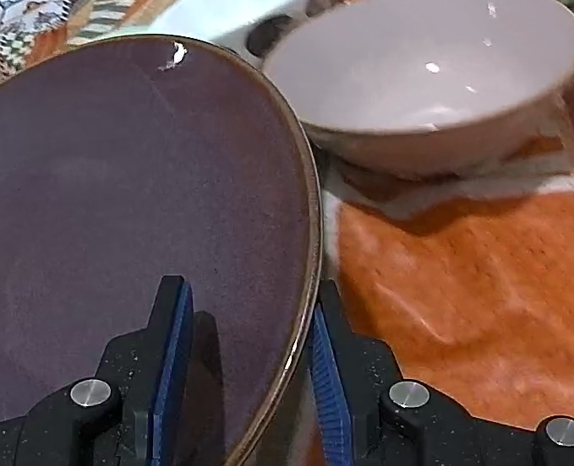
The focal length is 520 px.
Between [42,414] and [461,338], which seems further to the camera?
[461,338]

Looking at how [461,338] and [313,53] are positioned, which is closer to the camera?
[461,338]

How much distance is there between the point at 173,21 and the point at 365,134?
25.3 cm

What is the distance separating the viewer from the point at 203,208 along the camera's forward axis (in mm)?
145

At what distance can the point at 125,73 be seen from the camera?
0.569ft

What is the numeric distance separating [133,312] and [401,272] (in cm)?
11.8

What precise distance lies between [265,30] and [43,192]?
17.7 cm

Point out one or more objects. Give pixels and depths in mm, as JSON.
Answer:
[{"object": "large pinkish-beige bowl", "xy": [434, 83], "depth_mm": 277}]

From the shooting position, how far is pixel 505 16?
0.25 m

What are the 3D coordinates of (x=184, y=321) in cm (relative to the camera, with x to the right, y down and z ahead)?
(-2.1, 1.8, 10.5)

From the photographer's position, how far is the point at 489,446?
0.07 meters

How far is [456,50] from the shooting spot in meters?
0.27

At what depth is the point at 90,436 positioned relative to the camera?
0.07 m

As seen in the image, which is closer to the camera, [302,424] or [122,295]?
[122,295]

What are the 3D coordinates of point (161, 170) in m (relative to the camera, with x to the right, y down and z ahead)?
(-0.039, -0.019, 0.158)

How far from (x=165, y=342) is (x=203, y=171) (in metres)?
0.07

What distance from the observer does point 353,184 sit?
0.24 m

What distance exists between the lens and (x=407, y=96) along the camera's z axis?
0.914 feet
